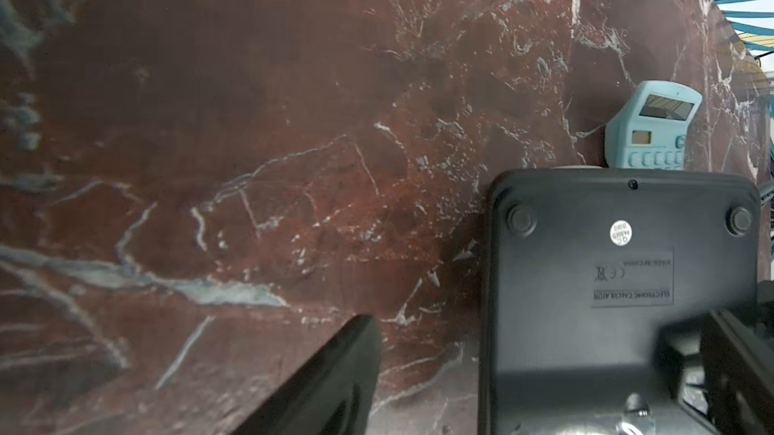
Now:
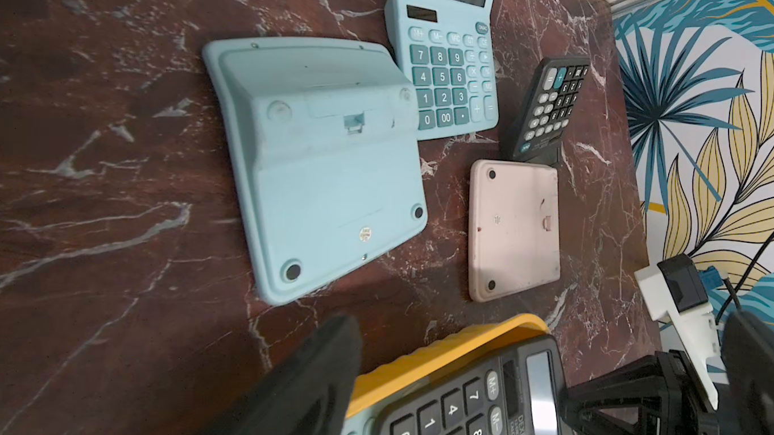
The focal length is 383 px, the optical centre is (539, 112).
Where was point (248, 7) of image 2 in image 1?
[519, 142]
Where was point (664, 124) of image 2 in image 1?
out of view
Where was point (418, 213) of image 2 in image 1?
hidden
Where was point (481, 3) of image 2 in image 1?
[685, 117]
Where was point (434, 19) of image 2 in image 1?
[648, 140]
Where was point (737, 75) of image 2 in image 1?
out of view
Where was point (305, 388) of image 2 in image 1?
on the gripper
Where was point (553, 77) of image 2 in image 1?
hidden
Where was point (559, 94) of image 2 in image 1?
hidden
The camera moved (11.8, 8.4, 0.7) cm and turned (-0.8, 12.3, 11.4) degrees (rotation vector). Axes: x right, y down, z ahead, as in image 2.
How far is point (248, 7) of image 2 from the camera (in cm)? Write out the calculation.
Same point in image 1: (519, 142)
Lens distortion: small
With the camera's turn undone = (519, 142) rotated by (0.8, -12.3, -11.4) degrees = (441, 149)
Parallax in x = 441 - 248 = 193 px
Pixels from centre = 441 - 539 = -98 px
Depth = (focal length × move right - pixels from centre × move ahead) / parallax = (383 × 11.8 - (-98) × 0.7) / 193 = (4519.4 - (-68.6)) / 193 = 4588 / 193 = 23.8 cm
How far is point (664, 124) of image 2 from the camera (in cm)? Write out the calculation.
Same point in image 1: out of view, so can't triangulate
Estimated depth ≈ 83.3 cm
